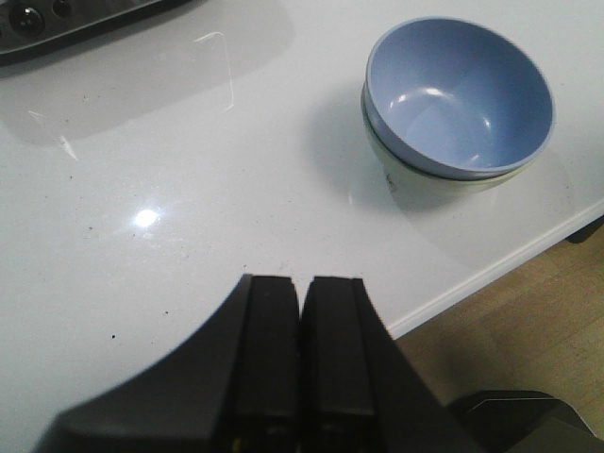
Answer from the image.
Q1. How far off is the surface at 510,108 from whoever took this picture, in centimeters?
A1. 34.3 cm

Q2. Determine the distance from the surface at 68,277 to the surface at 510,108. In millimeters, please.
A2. 345 mm

